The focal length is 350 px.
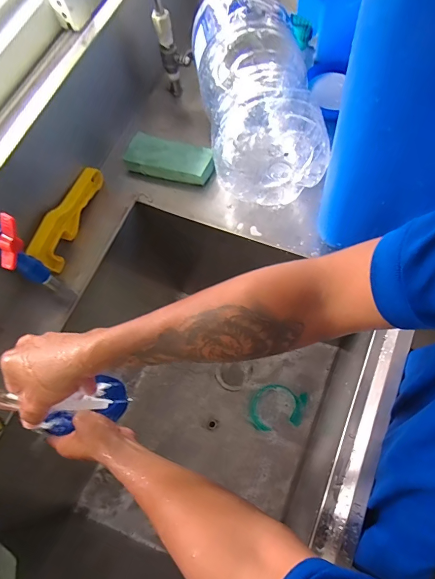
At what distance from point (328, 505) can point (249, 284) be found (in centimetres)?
33.1

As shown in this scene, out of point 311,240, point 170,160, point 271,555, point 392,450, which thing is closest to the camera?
point 271,555

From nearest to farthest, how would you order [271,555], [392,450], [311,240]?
[271,555] → [392,450] → [311,240]

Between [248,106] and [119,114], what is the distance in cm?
41.8

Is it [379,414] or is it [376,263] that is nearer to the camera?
[376,263]

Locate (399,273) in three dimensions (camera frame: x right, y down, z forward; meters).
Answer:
(0.125, -0.009, 0.228)

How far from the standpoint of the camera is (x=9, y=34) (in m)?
0.649

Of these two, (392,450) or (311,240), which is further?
(311,240)

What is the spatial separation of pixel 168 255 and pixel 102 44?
390 mm

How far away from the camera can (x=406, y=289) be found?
22.6 cm

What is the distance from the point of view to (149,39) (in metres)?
0.717

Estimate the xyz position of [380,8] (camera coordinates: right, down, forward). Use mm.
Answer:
(129, -213, 294)

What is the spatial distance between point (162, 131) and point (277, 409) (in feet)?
2.280

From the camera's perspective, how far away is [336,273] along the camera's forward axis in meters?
0.269

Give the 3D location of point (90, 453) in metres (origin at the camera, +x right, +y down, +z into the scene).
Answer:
(-0.155, 0.208, 0.424)

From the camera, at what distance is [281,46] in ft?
1.851

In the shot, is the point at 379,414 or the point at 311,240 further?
the point at 311,240

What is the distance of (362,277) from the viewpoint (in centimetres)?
25.5

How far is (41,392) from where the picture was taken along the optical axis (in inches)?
13.28

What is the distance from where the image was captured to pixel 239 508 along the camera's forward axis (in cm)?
28.7

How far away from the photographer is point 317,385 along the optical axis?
2.731 feet

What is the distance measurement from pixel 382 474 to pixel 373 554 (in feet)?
0.295

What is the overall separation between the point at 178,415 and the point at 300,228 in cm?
53.9
